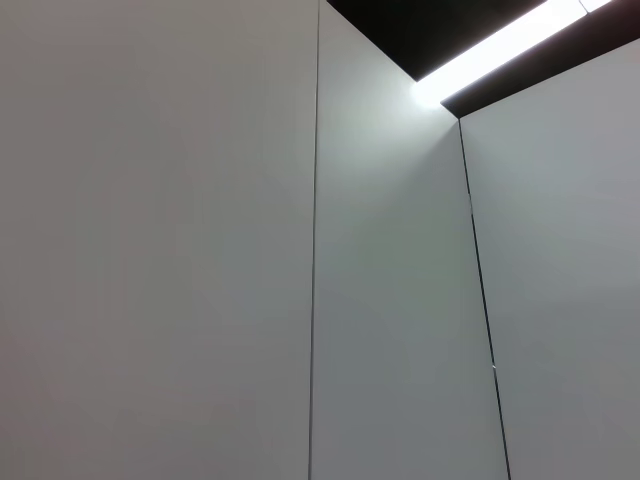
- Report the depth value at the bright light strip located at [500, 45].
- Close to 273.7 cm.
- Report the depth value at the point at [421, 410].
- Close to 81.8 cm.
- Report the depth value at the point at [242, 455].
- Close to 56.2 cm.
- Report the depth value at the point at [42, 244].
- Close to 48.3 cm.
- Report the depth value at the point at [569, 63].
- Close to 295.7 cm.
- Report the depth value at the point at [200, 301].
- Close to 57.9 cm.
